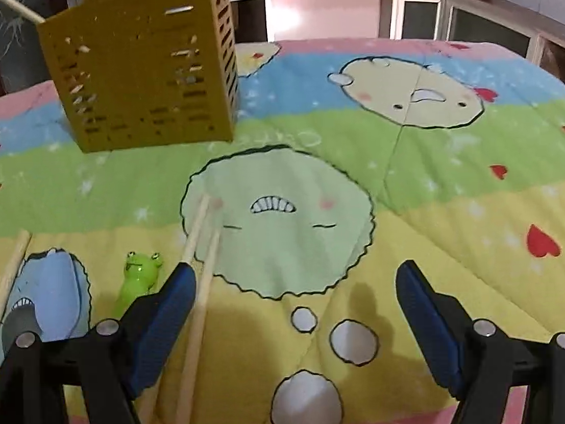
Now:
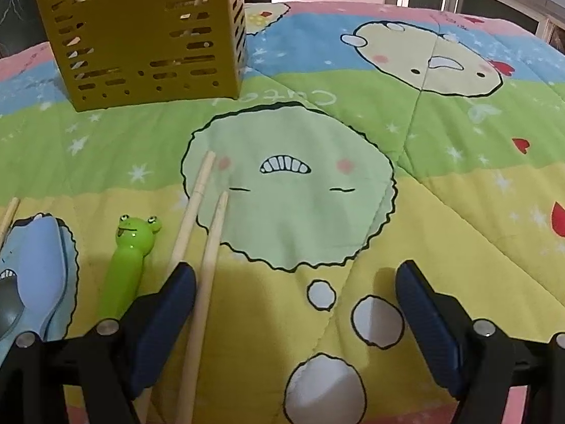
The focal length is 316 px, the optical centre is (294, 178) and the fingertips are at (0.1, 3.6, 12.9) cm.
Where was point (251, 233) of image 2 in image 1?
[242, 266]
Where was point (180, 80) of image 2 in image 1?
[178, 126]
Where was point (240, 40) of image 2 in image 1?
[232, 86]
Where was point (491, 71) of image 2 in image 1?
[472, 100]
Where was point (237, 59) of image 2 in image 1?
[230, 104]
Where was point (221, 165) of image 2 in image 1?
[215, 205]
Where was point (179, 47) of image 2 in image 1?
[176, 96]
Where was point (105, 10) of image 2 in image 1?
[106, 61]
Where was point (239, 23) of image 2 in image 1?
[230, 70]
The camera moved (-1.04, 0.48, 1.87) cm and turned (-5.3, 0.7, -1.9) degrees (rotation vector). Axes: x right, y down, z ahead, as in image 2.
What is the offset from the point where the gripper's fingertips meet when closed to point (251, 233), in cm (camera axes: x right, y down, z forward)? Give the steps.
Match in image 1: (242, 266)
Lens distortion: too large to triangulate
Estimated depth ≈ 13.9 cm
Right of the camera = (x - centre x) · depth / focal length = (251 - 294) · 13.9 / 316 = -1.9 cm
Down from the camera = (y - centre y) · depth / focal length = (233 - 178) · 13.9 / 316 = 2.4 cm
Offset = (right, down, depth) - fingertips = (-1.9, 2.4, 13.9) - (0.1, 3.6, 12.9) = (-2.0, -1.2, 1.0) cm
Between the fingers? maybe
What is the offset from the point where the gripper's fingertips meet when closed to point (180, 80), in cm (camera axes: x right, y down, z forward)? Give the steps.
Match in image 1: (178, 126)
Lens distortion: too large to triangulate
Estimated depth ≈ 21.1 cm
Right of the camera ≈ -8.3 cm
Down from the camera ≈ -7.1 cm
Offset = (right, down, depth) - fingertips = (-8.3, -7.1, 21.1) - (0.1, 3.6, 12.9) = (-8.4, -10.7, 8.2) cm
Between the fingers? no
